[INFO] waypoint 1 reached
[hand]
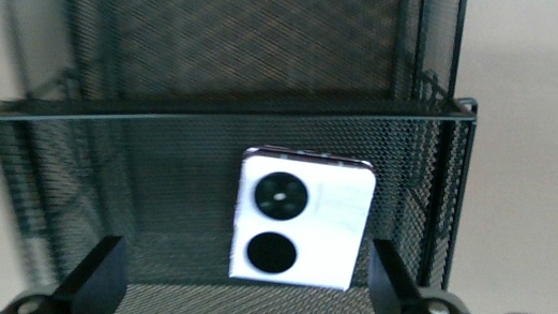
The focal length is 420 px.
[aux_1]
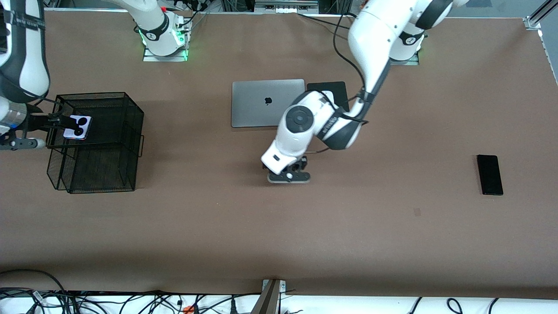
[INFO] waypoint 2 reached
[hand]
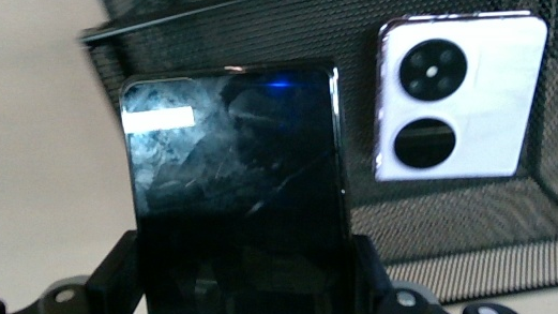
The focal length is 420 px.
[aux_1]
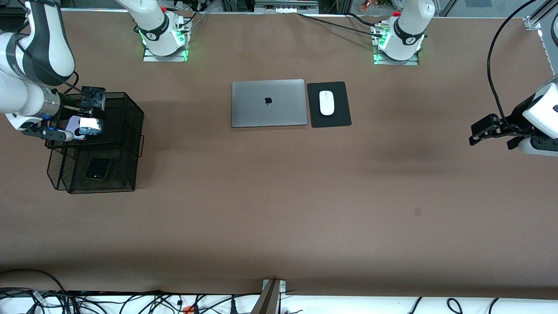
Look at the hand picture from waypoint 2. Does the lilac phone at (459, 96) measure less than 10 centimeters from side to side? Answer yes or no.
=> yes
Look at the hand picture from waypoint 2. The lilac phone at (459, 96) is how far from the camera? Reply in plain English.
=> 20 centimeters or so.
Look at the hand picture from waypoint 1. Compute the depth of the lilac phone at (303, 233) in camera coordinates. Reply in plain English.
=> Somewhere near 24 centimeters.
